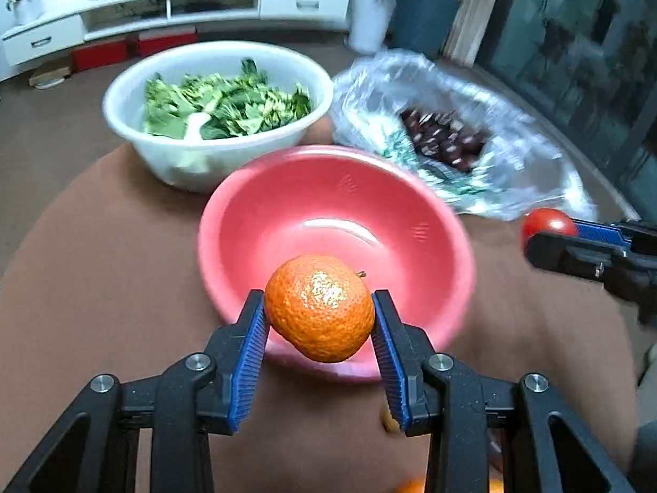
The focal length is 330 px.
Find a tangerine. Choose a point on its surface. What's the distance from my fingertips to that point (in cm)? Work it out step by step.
Where the fingertips would meet: at (317, 301), depth ≈ 13.1 cm
Tangerine: at (319, 306), depth ≈ 9.6 cm
Forward = object depth − fingertip depth = 9.6 − 13.1 = -3.5 cm
Right of the fingertips ≈ 0.1 cm
Down from the fingertips ≈ -0.7 cm
Straight-line distance = √(forward² + right² + down²) = √((-3.5)² + 0.1² + (-0.7)²) = 3.6 cm
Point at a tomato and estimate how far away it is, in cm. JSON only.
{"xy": [547, 222], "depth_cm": 13.8}
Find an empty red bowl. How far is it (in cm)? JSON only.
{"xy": [276, 216], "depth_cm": 27.6}
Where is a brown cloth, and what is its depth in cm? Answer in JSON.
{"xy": [106, 280], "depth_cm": 22.9}
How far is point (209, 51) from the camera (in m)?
0.366
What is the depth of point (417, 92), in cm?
35.5
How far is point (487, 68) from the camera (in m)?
2.286
